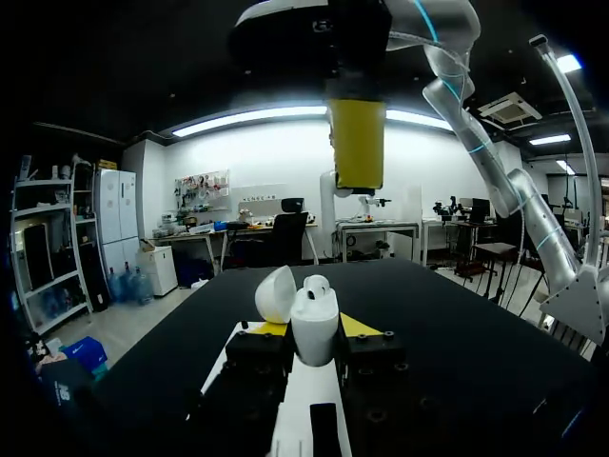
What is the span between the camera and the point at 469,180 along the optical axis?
10.281 ft

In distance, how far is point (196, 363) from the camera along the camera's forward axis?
0.674ft

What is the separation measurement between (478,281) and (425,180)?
76.19 inches

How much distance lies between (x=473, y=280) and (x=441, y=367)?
2.825 m

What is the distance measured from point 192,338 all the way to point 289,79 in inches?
131.49

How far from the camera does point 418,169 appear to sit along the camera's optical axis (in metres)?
3.069

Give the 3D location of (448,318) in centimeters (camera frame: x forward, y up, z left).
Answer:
(28.8, -14.3, -23.6)

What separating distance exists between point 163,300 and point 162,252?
622 mm

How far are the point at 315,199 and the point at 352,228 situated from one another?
3.410ft

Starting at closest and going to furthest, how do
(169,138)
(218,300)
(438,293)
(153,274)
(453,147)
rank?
(438,293)
(218,300)
(153,274)
(169,138)
(453,147)

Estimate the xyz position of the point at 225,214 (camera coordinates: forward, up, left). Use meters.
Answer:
(2.987, 0.405, 1.510)

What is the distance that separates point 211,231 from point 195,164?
143.0 cm

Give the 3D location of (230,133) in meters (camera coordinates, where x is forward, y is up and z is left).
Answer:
(2.868, 1.820, 1.507)

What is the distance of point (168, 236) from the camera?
8.026ft

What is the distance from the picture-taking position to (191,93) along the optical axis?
215.6 centimetres

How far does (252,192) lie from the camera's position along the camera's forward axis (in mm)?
2983

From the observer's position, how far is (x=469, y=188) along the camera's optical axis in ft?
10.333

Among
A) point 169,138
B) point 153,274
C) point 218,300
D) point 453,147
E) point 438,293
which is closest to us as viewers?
point 438,293

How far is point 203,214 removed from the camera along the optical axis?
9.717ft

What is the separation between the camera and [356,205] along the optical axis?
3070mm

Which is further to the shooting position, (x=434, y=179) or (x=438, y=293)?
(x=434, y=179)

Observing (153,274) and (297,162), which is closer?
(153,274)

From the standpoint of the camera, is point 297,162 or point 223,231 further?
point 297,162
